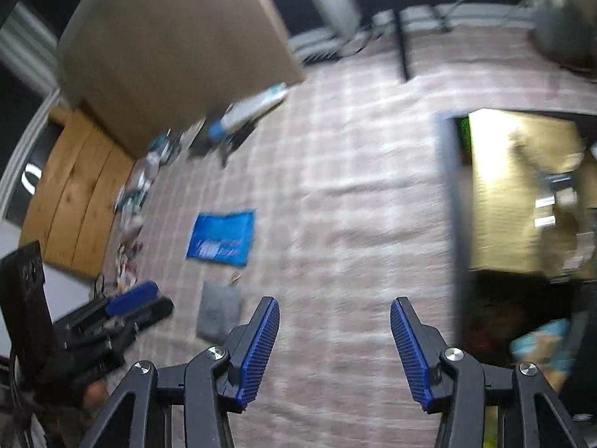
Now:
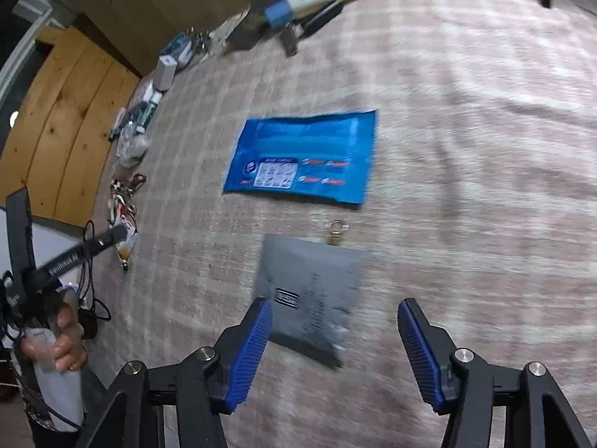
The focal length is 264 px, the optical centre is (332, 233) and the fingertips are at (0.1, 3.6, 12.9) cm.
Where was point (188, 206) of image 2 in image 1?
[168, 265]
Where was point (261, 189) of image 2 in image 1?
[203, 257]
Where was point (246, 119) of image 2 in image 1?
[198, 213]
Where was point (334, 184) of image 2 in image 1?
[234, 253]
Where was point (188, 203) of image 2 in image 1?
[167, 264]
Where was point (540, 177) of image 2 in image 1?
[343, 236]
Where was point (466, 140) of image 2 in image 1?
[297, 221]
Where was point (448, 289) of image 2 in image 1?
[283, 308]
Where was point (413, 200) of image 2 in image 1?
[268, 259]
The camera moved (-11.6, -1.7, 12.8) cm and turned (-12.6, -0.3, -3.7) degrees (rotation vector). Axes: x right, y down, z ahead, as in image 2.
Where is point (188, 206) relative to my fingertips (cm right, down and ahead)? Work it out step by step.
Same point in image 1: (168, 265)
Lens distortion: too large to triangulate
Depth ≈ 22.6 cm
Right of the camera ≈ -13.9 cm
Down from the camera ≈ -2.6 cm
Offset = (right, down, depth) − fingertips = (-13.9, -2.6, 22.6) − (0.1, 3.6, 12.9) = (-14.0, -6.2, 9.7) cm
Between the fingers? no
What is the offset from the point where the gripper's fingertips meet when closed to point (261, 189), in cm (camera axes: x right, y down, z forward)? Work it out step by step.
Same point in image 1: (203, 257)
Lens distortion: too large to triangulate
Depth ≈ 19.0 cm
Right of the camera ≈ -5.3 cm
Down from the camera ≈ -3.2 cm
Offset = (right, down, depth) − fingertips = (-5.3, -3.2, 19.0) − (0.1, 3.6, 12.9) = (-5.4, -6.8, 6.1) cm
Between the fingers? no
